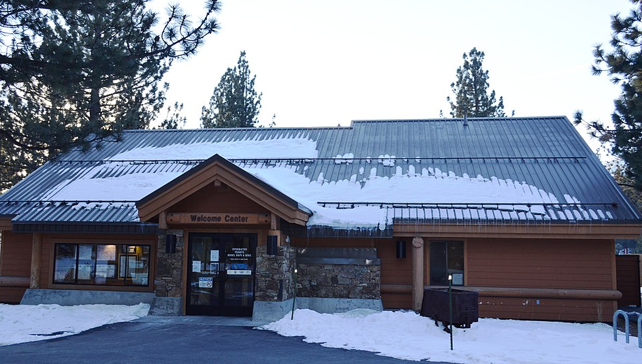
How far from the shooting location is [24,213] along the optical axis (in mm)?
17574

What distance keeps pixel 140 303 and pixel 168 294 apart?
1996 mm

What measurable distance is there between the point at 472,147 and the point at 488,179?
2.58 m

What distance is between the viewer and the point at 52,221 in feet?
55.8

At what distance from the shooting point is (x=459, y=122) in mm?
22652

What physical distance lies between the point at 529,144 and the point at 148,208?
1262 centimetres

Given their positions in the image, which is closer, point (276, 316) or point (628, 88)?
point (276, 316)

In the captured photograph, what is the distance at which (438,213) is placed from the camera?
16.2 m

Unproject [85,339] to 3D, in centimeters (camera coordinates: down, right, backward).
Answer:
(320, -477, -1204)

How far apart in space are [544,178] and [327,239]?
6.77 m

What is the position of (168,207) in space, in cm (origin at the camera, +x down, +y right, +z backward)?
(65, -391, -1526)

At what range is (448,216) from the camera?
1595 centimetres

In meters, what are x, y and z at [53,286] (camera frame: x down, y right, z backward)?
(3.09, -7.95, -17.63)

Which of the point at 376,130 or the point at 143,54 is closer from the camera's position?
the point at 143,54

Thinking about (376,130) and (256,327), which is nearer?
(256,327)

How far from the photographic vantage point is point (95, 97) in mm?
28133

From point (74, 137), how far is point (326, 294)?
7.69 meters

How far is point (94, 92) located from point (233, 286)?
15322mm

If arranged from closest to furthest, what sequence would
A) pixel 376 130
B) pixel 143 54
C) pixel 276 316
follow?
1. pixel 143 54
2. pixel 276 316
3. pixel 376 130

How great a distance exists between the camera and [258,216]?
15.1 m

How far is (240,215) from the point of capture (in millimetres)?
15123

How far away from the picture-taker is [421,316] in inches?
544

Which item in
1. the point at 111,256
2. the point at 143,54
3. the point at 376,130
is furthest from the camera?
the point at 376,130
